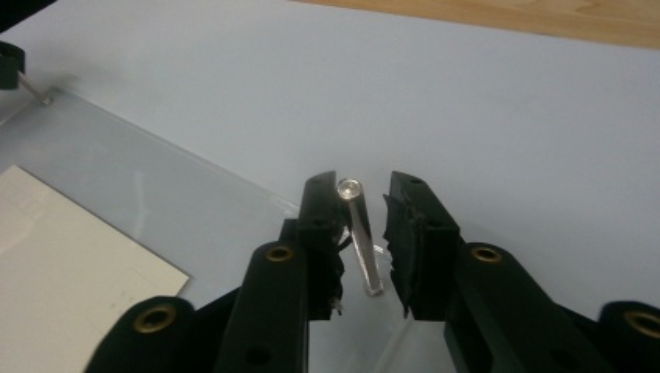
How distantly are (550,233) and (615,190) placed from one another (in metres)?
0.034

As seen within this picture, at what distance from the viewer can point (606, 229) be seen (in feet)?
0.413

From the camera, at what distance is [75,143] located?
0.764ft

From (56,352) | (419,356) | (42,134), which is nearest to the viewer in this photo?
(419,356)

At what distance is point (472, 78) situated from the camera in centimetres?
18.7

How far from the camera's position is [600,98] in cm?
16.1

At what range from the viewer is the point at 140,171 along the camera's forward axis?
20.0cm

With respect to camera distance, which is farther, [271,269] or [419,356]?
[419,356]

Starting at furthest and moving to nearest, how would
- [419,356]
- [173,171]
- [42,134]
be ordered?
1. [42,134]
2. [173,171]
3. [419,356]

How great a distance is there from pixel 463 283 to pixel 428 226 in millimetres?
14

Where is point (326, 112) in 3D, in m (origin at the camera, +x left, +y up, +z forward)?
(0.001, 0.043, 0.196)

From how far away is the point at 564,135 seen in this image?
0.153 m

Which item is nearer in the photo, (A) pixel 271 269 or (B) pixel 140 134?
(A) pixel 271 269

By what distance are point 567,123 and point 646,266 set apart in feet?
0.230

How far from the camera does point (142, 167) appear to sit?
0.664 ft

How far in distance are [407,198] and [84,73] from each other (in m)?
0.330

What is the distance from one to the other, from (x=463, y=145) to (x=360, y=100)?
0.213ft

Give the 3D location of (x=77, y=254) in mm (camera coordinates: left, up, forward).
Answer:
(129, -34, 172)

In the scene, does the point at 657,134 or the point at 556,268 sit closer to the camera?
the point at 556,268

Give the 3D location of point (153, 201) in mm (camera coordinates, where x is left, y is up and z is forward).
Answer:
(96, -8, 183)

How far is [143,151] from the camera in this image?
0.211 m

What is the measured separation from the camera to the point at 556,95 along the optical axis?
16.7 centimetres

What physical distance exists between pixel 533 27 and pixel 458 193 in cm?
16.3
